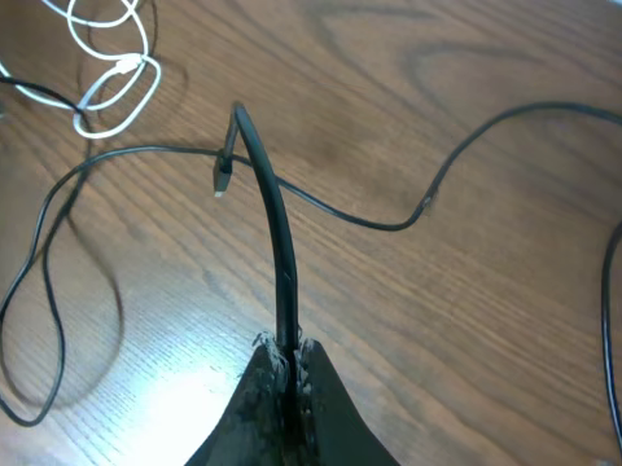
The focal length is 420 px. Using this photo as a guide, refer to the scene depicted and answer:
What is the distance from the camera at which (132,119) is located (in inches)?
14.53

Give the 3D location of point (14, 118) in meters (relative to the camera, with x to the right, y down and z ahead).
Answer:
(-0.287, -0.111, 0.385)

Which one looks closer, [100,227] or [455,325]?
[455,325]

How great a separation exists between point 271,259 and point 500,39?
25.1 centimetres

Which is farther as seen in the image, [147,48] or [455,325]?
[147,48]

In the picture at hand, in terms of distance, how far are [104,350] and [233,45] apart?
0.288 metres

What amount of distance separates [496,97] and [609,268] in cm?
14.8

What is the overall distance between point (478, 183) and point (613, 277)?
11.2 centimetres

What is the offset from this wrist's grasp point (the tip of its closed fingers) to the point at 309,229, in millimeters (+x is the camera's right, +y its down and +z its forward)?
(5, -37, 244)

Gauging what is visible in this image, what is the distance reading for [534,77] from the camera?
33.2 centimetres

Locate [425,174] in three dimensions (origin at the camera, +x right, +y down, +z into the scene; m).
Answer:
(0.088, -0.046, 0.333)

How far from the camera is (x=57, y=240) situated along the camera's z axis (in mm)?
365

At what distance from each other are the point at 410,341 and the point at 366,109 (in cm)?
18.5

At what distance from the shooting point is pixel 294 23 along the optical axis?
1.183 feet

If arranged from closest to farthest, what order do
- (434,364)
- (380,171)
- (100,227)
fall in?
(434,364)
(380,171)
(100,227)

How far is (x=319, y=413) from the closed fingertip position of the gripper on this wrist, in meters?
0.030

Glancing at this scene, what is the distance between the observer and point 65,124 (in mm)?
377

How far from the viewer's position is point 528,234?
320 mm

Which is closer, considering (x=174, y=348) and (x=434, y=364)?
(x=434, y=364)

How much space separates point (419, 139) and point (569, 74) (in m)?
0.120

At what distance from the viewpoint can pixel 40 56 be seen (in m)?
0.389

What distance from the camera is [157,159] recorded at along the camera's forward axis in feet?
1.187

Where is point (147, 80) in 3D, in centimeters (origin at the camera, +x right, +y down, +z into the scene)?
(-15.0, -13.9, 37.2)

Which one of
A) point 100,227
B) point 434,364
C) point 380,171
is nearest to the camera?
point 434,364

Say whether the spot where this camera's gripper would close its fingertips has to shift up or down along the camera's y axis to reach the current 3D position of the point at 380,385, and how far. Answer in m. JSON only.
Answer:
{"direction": "down", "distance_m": 0.080}

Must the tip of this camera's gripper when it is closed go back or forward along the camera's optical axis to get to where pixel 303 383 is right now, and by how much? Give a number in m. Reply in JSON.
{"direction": "back", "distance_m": 0.017}

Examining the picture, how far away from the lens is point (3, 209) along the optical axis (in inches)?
14.77
